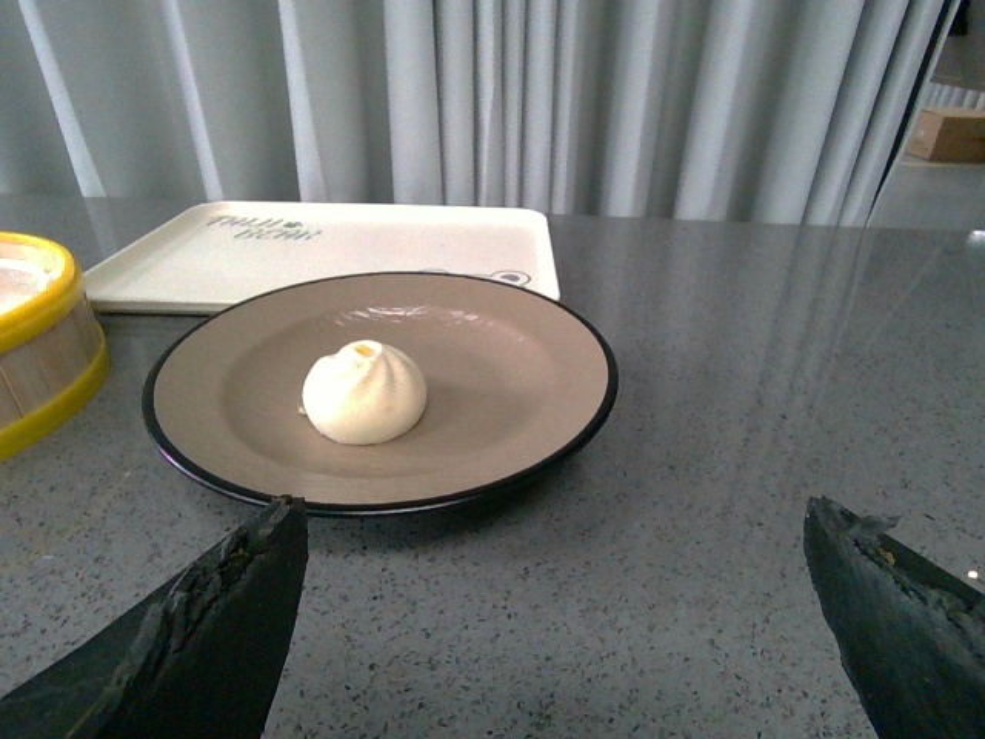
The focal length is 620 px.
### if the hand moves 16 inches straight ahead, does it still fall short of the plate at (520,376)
No.

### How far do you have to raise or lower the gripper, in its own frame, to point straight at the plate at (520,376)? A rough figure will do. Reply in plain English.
The up/down move of the end effector in its own frame that lines it up with the plate at (520,376) is 4 inches down.

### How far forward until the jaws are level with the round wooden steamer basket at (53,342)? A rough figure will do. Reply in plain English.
Close to 9 inches.

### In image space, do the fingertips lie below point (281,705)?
No.

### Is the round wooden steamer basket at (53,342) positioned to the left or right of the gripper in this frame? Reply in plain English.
Left, judging by the image.

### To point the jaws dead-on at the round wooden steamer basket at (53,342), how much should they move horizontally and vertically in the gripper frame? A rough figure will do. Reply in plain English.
Go 10 inches to the left and 3 inches down.

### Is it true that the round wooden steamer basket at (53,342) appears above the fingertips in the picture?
Yes.

